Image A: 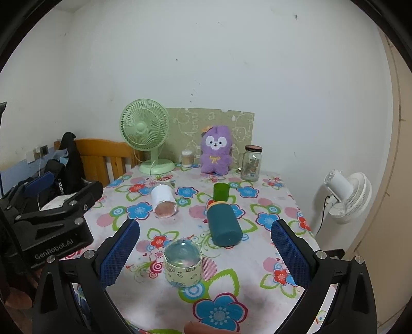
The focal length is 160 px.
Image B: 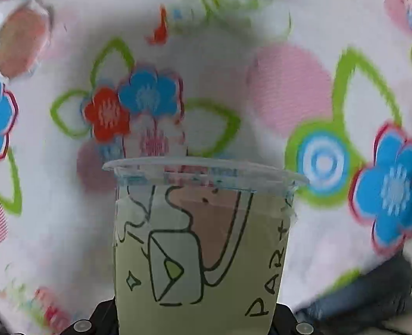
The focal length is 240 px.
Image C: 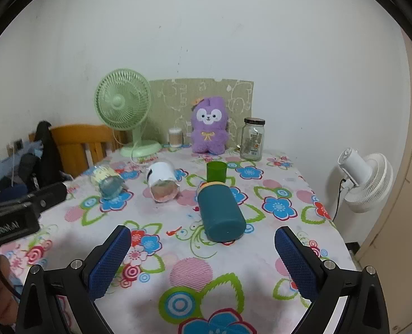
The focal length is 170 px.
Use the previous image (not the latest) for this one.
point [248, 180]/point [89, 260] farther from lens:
Point [89, 260].
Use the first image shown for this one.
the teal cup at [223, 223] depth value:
32.6 cm.
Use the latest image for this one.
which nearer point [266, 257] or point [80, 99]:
Point [266, 257].
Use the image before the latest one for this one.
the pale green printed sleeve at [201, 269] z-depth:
6.6 cm.
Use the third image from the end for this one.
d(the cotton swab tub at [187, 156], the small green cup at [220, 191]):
34.0 cm.
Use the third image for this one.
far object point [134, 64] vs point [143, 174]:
Point [134, 64].
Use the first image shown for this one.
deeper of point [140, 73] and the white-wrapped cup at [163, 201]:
Point [140, 73].
